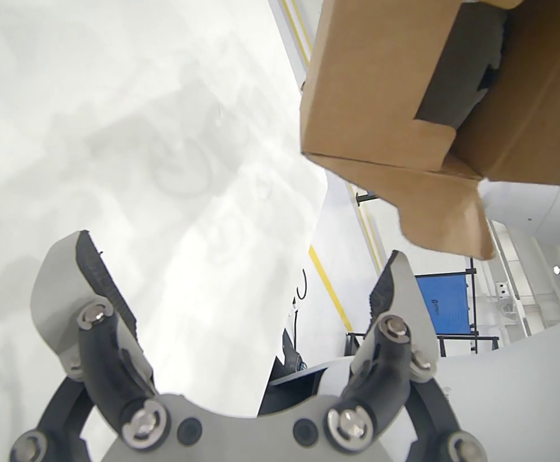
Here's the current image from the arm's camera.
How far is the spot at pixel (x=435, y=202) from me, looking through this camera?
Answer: Around 12.1 cm.
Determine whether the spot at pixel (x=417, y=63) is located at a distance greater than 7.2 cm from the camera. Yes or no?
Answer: Yes.
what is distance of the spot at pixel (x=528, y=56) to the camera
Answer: Around 10.1 cm.
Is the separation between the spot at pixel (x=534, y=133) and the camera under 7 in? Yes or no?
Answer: Yes.
